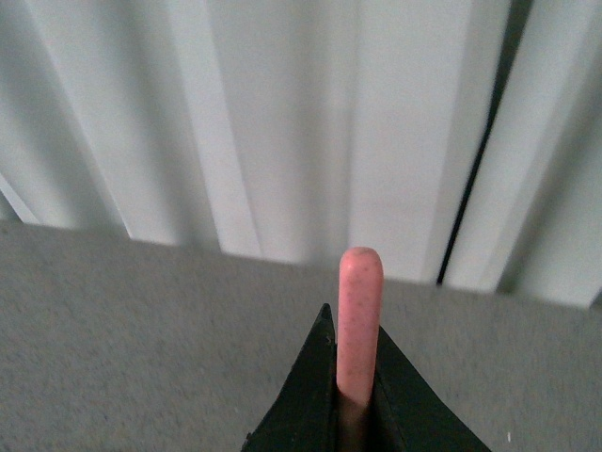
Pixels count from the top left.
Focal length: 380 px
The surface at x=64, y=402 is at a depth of 37.6 centimetres.
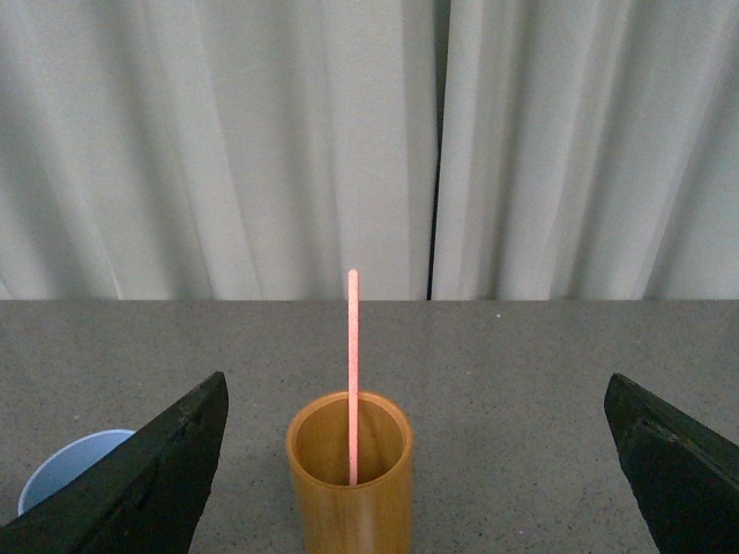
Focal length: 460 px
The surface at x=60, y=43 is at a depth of 50.3 centimetres.
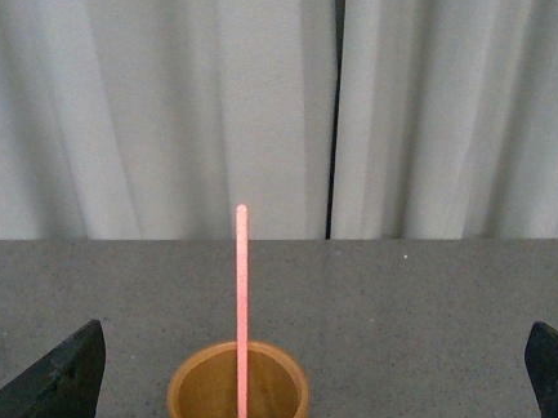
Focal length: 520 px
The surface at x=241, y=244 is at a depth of 31.3 centimetres.
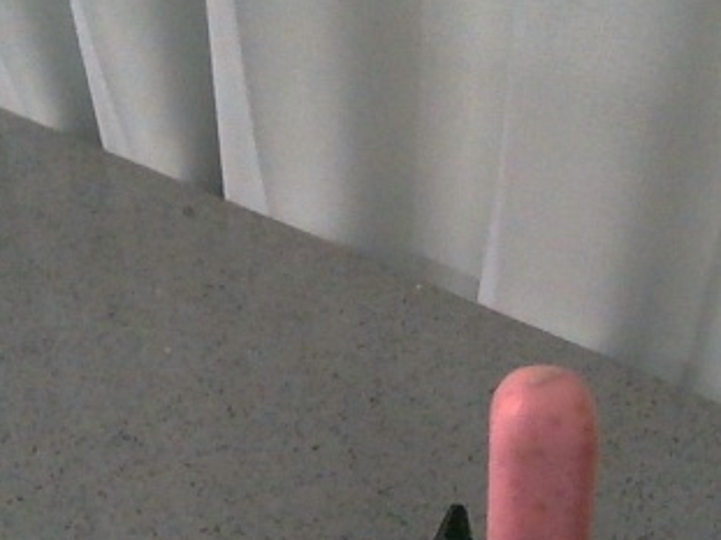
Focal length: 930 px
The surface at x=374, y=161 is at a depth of 57.4 centimetres.
